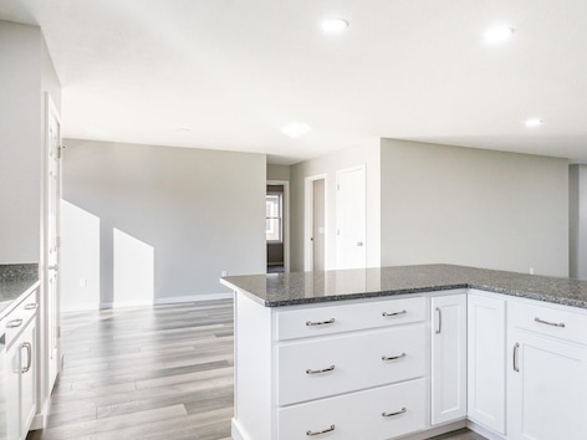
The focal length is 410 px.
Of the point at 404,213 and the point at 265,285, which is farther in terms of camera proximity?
the point at 404,213

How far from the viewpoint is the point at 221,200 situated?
6.63 m

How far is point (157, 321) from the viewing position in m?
5.10

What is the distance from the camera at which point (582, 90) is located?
132 inches

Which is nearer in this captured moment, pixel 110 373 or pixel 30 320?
pixel 30 320

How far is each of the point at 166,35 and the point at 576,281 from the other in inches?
111

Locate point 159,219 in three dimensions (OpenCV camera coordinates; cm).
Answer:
(-198, 0, 625)

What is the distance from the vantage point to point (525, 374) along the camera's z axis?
1922 millimetres

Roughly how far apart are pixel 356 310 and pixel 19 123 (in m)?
2.18

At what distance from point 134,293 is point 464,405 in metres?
5.04

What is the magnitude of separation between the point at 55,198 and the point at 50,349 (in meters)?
1.10

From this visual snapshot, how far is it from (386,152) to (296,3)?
3.58 m

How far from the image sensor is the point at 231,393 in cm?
295

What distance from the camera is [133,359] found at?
3692 mm

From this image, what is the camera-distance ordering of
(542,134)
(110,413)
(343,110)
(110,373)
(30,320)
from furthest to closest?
1. (542,134)
2. (343,110)
3. (110,373)
4. (110,413)
5. (30,320)

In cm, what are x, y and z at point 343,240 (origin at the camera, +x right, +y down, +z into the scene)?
(80, 33, 637)

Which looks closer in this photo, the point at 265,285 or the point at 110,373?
the point at 265,285

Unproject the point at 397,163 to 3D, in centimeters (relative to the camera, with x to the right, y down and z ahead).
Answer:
(144, -78, 558)

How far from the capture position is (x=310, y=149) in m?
6.54

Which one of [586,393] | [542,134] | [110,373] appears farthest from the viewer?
[542,134]

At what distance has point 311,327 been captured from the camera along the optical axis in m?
1.89

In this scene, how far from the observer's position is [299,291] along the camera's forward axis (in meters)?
2.03

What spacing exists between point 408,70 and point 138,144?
4397 millimetres
